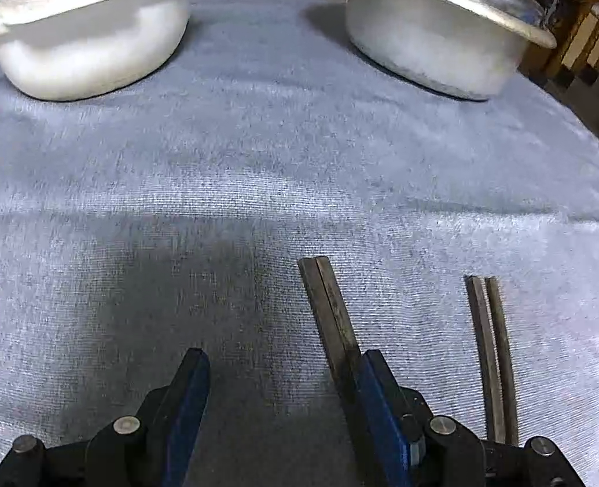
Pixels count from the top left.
which is nearer, the spot at pixel 76,436 or the spot at pixel 309,237
Tell me briefly.
=> The spot at pixel 76,436.
What depth does the camera see the spot at pixel 436,392 at in cm? Answer in a sentence.
=> I'd estimate 13.1 cm.
How far does the camera sit from the spot at pixel 179,174 in cm? Tell me briefly.
=> Roughly 17.5 cm from the viewpoint.
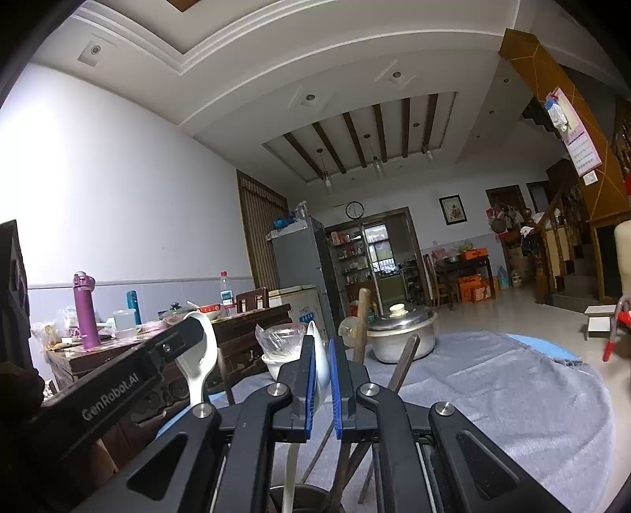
which is nearer, the spot at pixel 273,166 or the spot at pixel 417,316
Tell me briefly.
=> The spot at pixel 417,316.
What depth does the camera see the spot at pixel 364,169 at in cm? Answer in a sentence.
=> I'd estimate 408.9 cm.
How far does the camera sit from the spot at pixel 219,130 in cm? Tell me briefly.
=> Roughly 214.7 cm from the viewpoint.
